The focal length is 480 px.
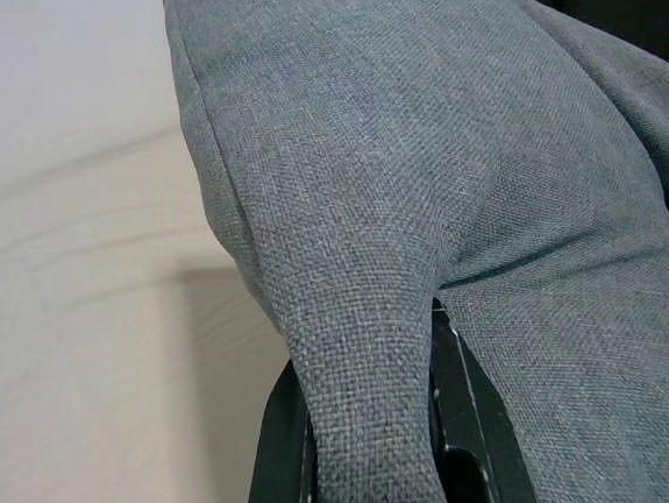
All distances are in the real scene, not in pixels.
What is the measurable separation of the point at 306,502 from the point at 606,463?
2.62 inches

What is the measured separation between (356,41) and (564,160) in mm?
66

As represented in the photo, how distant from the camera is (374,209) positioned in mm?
85

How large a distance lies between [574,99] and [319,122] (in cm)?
9.2

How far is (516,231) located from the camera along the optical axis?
0.118 m

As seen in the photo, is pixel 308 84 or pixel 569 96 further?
pixel 569 96

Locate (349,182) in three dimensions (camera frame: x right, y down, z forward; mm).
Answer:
(3, -13, 88)

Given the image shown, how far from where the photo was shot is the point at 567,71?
0.152 m

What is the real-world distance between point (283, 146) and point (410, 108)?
0.032m

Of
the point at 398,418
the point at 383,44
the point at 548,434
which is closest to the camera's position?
the point at 398,418

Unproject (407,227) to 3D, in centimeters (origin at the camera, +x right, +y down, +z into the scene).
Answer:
(1.3, -0.4, 8.6)

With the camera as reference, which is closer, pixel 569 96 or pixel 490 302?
pixel 490 302

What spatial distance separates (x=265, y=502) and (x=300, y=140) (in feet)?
0.218

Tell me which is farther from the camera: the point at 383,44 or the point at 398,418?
the point at 383,44

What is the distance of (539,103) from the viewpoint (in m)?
0.135

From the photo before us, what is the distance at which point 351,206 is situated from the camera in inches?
3.31

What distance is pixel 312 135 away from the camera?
0.323 ft

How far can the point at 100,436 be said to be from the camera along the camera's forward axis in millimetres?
463

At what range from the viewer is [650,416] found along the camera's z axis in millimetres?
102

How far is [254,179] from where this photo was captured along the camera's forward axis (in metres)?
0.094

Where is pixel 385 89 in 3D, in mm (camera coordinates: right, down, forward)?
(12, -38, 112)

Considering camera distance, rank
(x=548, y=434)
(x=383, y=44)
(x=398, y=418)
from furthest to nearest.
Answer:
(x=383, y=44) > (x=548, y=434) > (x=398, y=418)

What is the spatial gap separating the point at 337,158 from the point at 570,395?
0.228ft
